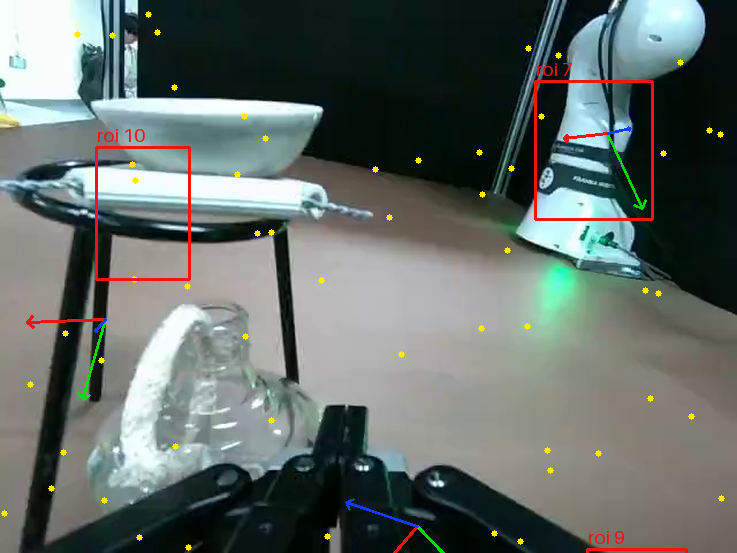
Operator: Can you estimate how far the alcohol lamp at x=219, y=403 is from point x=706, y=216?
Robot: about 81.1 centimeters
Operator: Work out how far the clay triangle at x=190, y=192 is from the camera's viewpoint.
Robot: about 12.0 centimeters
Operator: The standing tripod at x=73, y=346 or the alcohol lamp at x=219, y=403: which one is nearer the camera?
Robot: the standing tripod
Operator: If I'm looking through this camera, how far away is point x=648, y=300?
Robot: about 62.3 centimeters
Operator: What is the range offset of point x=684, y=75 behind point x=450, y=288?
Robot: about 25.7 centimeters
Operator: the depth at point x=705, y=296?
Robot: about 69.4 centimeters
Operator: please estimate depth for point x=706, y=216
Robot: about 70.0 centimeters
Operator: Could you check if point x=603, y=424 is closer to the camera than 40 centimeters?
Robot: yes
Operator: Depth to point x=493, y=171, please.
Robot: about 140.8 centimeters
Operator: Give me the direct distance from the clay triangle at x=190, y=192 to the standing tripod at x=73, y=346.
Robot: about 5.1 centimeters
